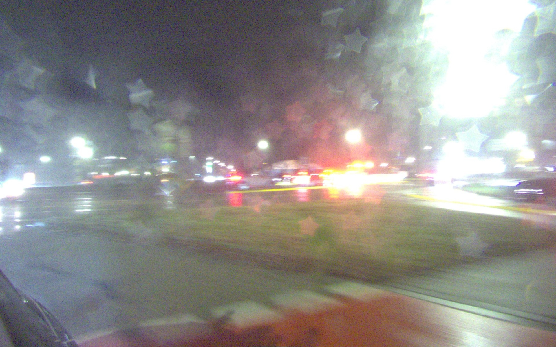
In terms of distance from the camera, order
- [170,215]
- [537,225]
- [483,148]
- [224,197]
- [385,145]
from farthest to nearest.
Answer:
[385,145] → [483,148] → [224,197] → [170,215] → [537,225]

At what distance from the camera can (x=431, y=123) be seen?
12608 millimetres

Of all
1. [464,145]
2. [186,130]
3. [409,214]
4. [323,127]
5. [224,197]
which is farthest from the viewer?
[464,145]

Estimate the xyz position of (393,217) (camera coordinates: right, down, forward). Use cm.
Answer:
(316, 116, 759)

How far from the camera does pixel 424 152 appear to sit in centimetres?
4357

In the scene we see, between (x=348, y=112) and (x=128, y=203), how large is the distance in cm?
1194

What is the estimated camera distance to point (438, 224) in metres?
6.36

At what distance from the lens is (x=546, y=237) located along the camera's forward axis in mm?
5362

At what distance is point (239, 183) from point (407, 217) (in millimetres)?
16412

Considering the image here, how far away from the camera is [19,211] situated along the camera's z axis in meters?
12.7

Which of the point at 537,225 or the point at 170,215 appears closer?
the point at 537,225

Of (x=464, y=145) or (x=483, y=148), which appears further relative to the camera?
(x=464, y=145)

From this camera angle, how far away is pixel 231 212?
924 cm

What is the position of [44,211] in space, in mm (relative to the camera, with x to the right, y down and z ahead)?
(-9721, 1623, 12241)

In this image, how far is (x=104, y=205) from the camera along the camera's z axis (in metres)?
14.2

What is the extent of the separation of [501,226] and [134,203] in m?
14.7

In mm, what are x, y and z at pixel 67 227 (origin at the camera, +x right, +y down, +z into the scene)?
(-5731, 1498, 8041)

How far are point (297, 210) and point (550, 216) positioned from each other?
6902 millimetres

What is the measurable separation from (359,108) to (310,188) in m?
12.0

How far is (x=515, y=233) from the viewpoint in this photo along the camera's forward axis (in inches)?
215

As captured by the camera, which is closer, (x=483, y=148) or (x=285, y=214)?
(x=285, y=214)

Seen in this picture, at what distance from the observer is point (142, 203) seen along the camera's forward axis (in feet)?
48.3

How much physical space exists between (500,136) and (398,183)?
11812 mm
